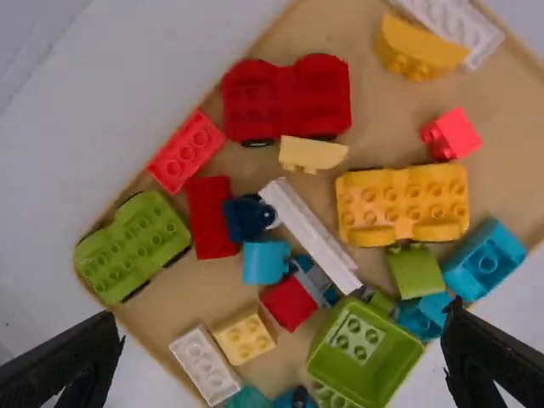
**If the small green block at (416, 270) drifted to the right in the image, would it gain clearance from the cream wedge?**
yes

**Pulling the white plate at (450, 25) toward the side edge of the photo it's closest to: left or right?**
right

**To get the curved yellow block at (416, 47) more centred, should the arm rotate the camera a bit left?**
no

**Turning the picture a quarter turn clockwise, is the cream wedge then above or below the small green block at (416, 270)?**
above

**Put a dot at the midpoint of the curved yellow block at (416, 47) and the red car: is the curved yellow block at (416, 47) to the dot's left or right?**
right

